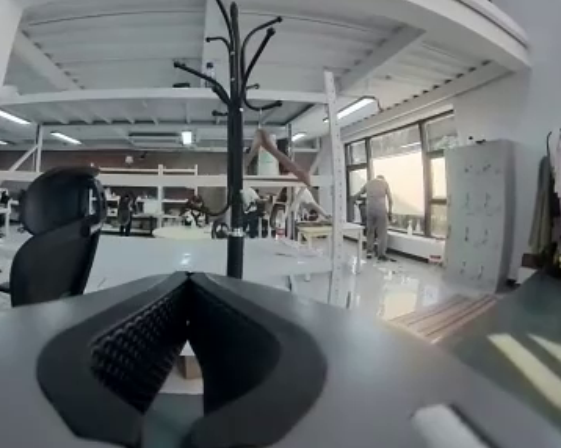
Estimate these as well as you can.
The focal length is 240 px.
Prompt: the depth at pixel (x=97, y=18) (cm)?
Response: 105.3 cm

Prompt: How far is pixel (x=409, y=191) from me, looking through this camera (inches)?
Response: 187.7 in

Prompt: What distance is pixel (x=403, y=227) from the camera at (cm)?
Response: 504.4 cm

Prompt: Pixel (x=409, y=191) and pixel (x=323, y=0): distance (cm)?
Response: 428.0 cm

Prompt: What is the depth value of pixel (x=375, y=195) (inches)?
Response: 174.4 in

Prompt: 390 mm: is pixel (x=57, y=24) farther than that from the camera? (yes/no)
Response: Yes

